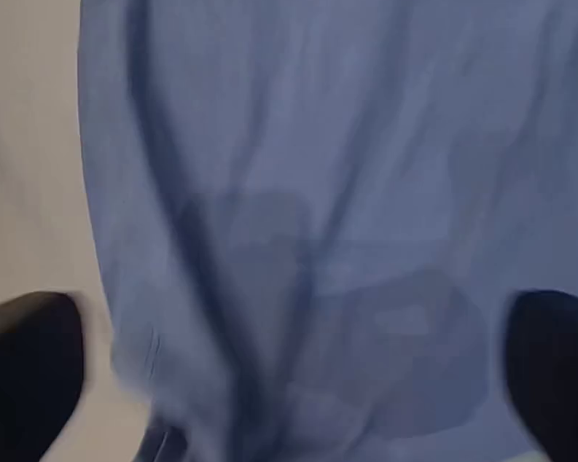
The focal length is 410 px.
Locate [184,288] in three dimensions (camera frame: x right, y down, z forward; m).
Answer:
(-0.045, 0.027, 0.178)

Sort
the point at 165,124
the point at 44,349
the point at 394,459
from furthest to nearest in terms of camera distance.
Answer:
the point at 165,124
the point at 394,459
the point at 44,349

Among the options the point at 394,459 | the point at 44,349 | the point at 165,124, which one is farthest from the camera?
the point at 165,124

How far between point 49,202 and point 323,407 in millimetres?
161

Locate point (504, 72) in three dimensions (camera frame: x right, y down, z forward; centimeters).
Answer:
(11.3, -7.5, 18.3)

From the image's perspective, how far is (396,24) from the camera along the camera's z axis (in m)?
0.194

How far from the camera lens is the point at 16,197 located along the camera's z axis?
192 millimetres

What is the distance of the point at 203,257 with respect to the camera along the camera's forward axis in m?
0.183

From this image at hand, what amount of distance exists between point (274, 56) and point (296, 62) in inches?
0.47

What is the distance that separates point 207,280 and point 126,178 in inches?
2.47

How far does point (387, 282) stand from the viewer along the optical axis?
7.12 inches

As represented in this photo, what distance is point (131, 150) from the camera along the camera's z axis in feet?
0.627

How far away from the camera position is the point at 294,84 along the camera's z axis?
192 millimetres

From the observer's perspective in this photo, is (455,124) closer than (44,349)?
No

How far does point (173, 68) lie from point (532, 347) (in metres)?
0.197

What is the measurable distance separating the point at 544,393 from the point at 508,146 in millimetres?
138

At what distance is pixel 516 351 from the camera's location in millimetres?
91

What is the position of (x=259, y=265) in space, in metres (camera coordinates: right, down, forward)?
(-0.013, 0.015, 0.182)

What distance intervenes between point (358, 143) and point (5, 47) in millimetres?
232

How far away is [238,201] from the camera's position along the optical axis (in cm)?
18.6

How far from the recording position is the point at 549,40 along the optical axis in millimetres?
185

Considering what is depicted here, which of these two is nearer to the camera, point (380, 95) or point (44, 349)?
point (44, 349)
